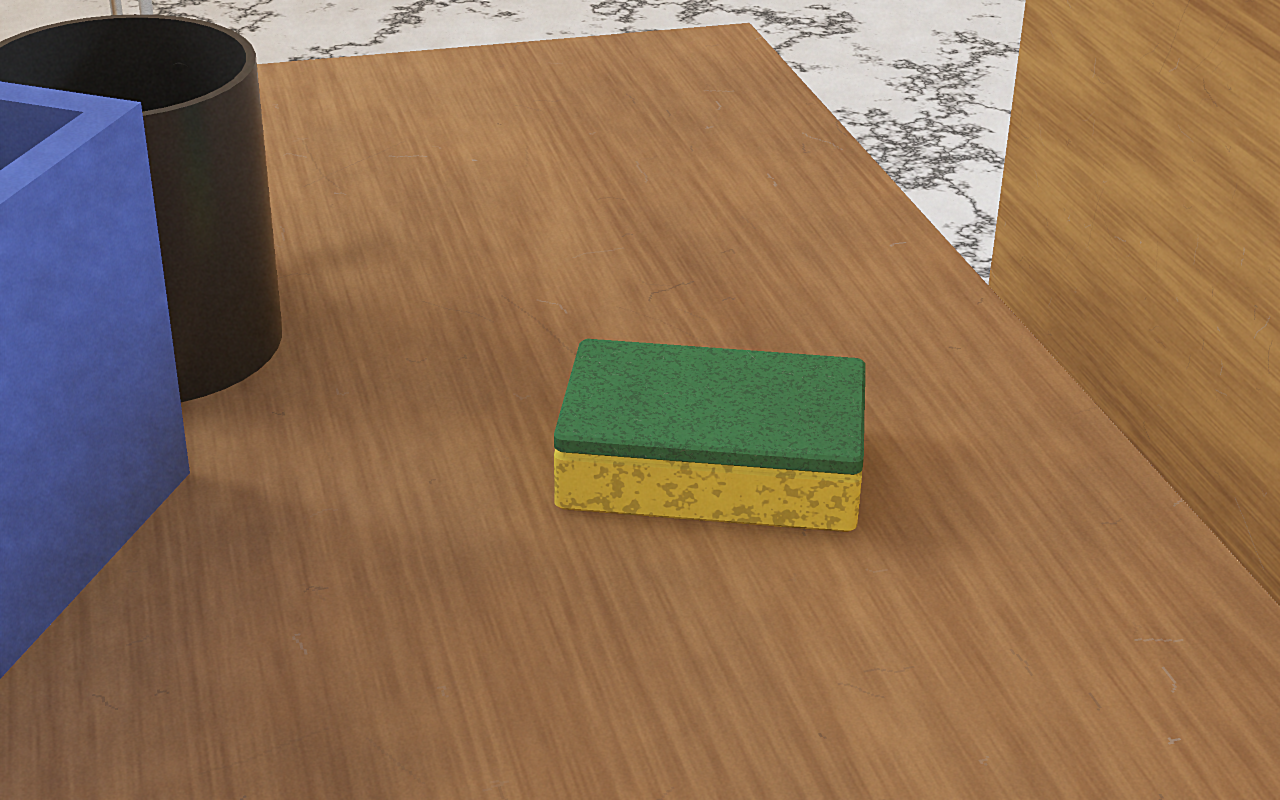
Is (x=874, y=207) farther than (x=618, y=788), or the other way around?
(x=874, y=207)

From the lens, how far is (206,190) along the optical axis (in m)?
0.57

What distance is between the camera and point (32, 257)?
0.47 metres

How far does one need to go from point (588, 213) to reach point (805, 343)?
12.3 centimetres

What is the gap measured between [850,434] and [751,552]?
4.5cm

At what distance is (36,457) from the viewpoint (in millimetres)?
482

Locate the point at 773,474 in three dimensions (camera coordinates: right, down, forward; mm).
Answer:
(38, 21, 535)

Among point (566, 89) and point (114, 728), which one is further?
point (566, 89)

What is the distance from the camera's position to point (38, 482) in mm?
485

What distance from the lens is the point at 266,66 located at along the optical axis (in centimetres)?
84.0

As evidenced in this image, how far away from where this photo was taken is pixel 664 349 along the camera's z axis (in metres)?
0.58

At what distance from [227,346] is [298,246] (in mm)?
100

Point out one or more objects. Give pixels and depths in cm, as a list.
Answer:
- sponge (712,435): 53.8 cm

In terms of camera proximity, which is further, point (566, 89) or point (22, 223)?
point (566, 89)

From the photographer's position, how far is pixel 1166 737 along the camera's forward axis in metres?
0.47

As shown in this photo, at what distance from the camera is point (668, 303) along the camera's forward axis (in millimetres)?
660

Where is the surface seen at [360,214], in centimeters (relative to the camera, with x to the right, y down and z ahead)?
(-10.7, -7.1, 71.5)

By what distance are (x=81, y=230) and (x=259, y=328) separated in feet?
0.43
